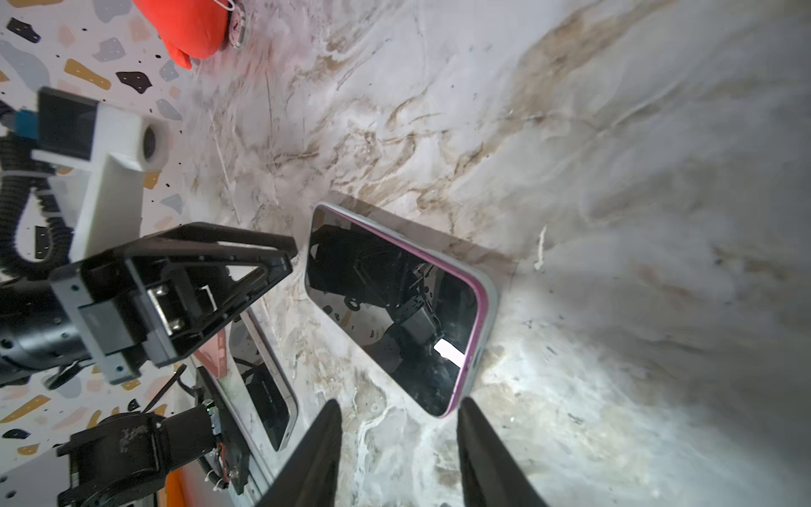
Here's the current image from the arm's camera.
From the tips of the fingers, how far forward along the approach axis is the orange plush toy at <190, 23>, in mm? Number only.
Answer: 301
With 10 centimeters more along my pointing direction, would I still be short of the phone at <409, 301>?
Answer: nope
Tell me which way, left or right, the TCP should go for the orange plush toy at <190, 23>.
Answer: left
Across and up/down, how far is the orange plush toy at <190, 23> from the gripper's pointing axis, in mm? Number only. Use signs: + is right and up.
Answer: (-213, 152)
